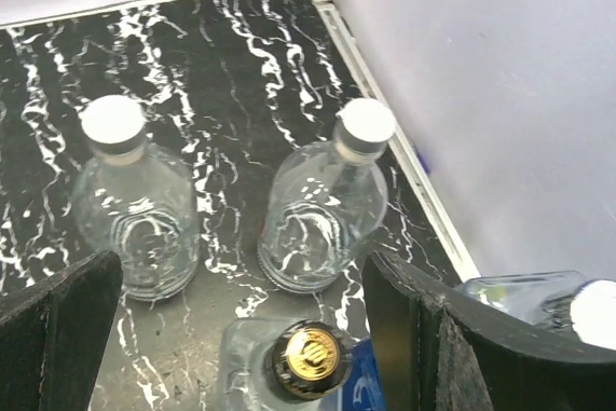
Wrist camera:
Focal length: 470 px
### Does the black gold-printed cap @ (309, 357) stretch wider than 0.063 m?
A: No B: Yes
A

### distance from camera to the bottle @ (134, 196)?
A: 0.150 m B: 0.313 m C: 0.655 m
B

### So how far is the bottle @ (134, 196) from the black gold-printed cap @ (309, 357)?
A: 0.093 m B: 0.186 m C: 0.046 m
B

